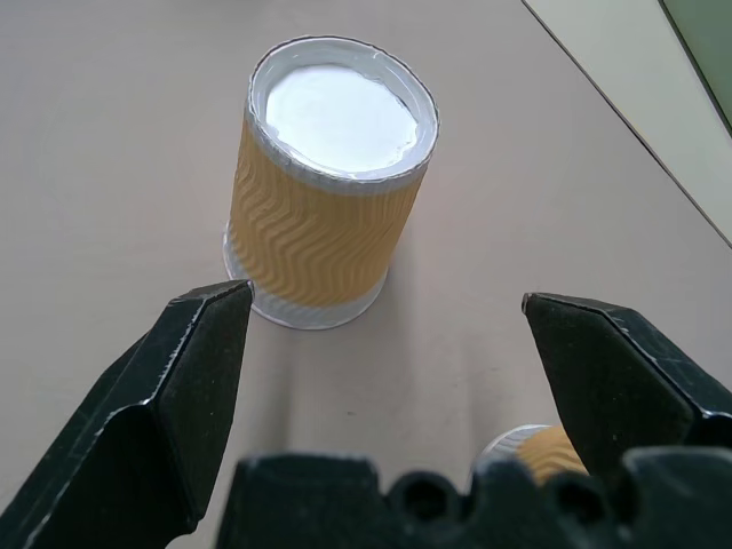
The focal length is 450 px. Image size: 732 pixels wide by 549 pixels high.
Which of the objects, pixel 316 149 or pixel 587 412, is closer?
pixel 587 412

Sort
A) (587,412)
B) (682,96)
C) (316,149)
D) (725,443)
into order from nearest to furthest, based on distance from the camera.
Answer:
(725,443) → (587,412) → (316,149) → (682,96)

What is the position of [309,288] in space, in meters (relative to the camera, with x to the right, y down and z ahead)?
(-0.017, 0.005, 0.151)

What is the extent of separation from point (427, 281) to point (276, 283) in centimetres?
7.4

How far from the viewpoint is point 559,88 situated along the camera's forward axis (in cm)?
30.2

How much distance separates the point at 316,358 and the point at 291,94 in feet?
0.31

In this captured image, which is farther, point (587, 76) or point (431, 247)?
point (587, 76)

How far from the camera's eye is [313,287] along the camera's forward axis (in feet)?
0.50

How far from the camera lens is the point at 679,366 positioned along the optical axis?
6.4 cm

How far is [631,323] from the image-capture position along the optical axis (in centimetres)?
7.2

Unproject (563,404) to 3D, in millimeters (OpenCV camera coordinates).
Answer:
(40, 25, 87)

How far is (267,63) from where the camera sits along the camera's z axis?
0.414 feet

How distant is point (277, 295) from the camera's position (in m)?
0.16

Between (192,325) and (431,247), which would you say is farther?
(431,247)

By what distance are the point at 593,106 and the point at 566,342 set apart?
276 millimetres

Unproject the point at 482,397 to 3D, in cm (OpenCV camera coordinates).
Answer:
(4.9, 4.9, 18.0)

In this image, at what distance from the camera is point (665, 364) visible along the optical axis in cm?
6.4

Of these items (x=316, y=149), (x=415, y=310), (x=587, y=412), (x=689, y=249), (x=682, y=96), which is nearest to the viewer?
(x=587, y=412)

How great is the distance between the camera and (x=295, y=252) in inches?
5.55

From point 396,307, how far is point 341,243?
6.0cm

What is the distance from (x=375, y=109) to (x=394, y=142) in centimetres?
1.3

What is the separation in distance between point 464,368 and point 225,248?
0.11 meters

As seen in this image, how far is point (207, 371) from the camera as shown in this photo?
7.3 cm
